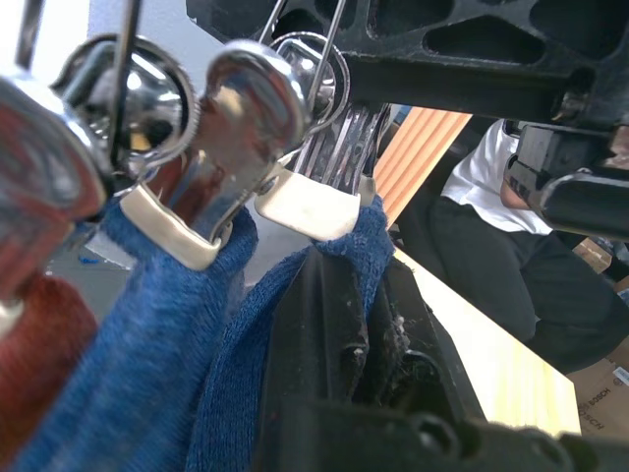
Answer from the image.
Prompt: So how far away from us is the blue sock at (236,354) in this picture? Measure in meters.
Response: 0.076 m

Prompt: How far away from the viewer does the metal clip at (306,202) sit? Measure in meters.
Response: 0.073 m

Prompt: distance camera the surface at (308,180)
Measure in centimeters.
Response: 7.3 cm

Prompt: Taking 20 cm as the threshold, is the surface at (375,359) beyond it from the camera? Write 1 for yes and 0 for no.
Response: 0

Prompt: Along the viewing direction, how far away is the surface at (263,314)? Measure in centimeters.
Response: 7.9 cm

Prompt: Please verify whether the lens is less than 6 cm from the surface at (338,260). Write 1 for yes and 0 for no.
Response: 0

